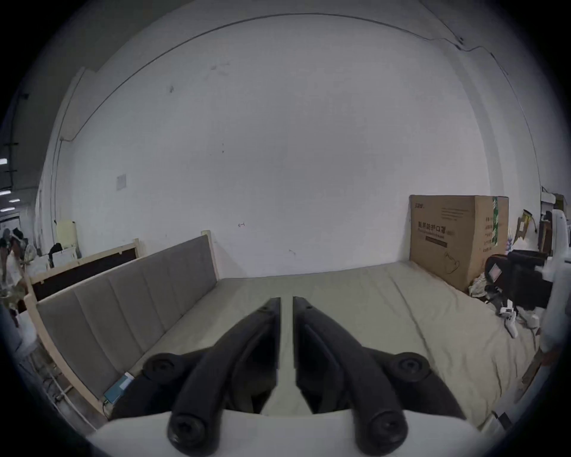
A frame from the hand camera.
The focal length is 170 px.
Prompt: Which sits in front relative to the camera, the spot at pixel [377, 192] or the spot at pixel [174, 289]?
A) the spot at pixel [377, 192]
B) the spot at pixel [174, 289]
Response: B

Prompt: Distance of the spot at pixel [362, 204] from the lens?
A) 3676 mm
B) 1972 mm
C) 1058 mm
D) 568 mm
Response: C

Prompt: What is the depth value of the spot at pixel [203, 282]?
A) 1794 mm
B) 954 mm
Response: B

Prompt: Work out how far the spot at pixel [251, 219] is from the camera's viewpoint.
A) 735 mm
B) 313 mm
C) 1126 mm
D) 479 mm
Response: C

